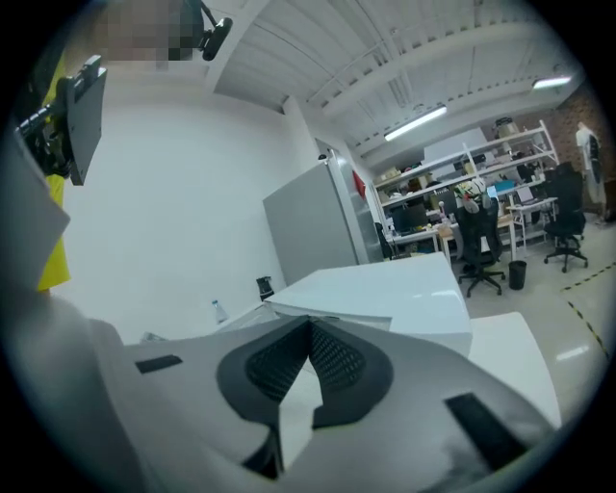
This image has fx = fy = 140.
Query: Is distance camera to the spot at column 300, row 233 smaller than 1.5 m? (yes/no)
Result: Yes.
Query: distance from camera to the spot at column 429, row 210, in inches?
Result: 96.1 in or so.
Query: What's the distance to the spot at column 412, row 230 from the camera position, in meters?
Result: Roughly 2.339 m from the viewpoint.
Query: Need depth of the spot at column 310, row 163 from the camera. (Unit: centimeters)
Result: That's 138.1 cm.
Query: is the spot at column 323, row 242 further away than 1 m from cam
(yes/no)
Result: No.
